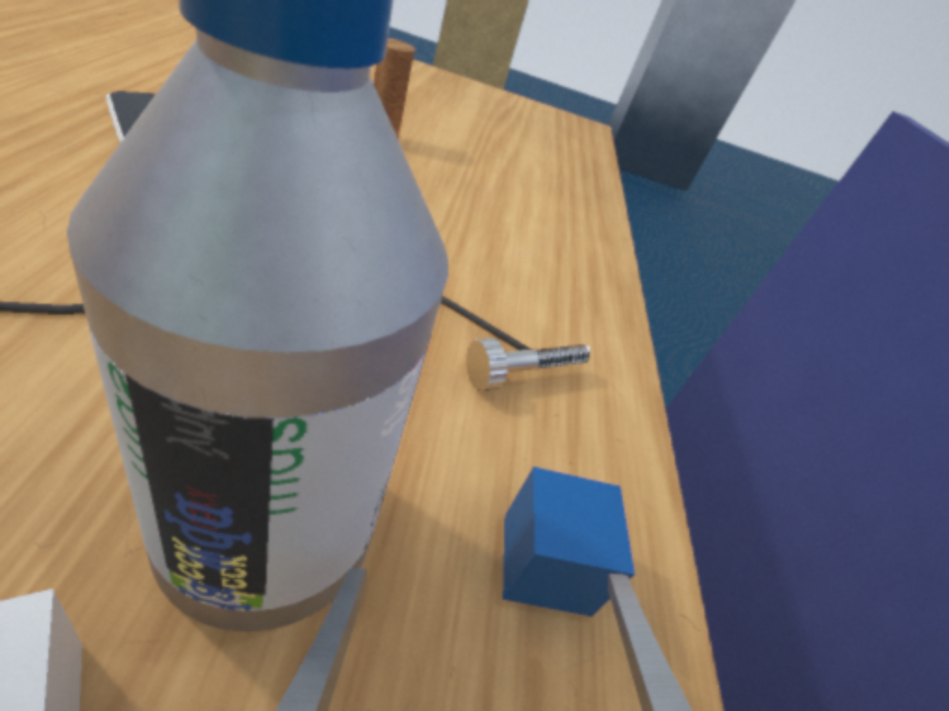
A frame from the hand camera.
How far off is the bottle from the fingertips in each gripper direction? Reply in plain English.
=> 35 mm to the left, 81 mm up and 41 mm back, relative to the hand.
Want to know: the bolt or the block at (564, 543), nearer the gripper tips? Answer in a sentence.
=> I'd say the block.
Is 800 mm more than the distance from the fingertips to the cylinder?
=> Yes.
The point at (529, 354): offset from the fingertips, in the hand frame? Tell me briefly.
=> 19 mm to the right, 25 mm up and 124 mm forward.
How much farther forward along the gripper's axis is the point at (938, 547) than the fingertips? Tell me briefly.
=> Roughly 235 mm.
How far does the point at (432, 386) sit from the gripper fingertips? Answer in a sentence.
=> I'd put it at 115 mm.
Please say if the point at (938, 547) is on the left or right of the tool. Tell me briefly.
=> Looks like right.
